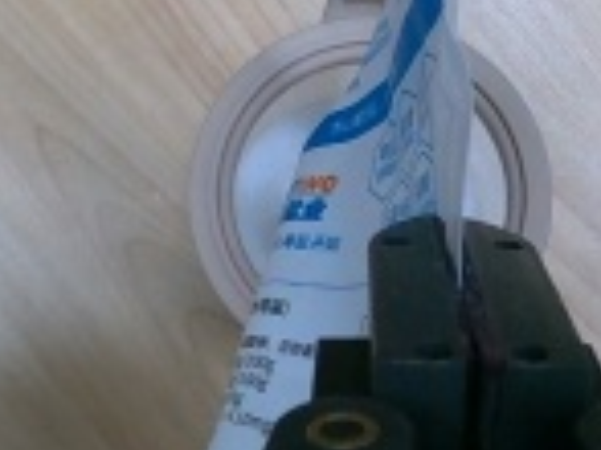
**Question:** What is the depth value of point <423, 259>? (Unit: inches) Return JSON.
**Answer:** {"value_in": 4.1}

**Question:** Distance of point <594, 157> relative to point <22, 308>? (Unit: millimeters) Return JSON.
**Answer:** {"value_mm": 190}

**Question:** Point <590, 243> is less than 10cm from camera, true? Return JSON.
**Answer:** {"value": false}

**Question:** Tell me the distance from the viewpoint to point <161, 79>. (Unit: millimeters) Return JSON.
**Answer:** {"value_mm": 291}

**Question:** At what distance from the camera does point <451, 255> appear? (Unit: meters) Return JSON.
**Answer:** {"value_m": 0.107}

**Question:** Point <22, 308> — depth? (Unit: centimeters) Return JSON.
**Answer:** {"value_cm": 28.5}

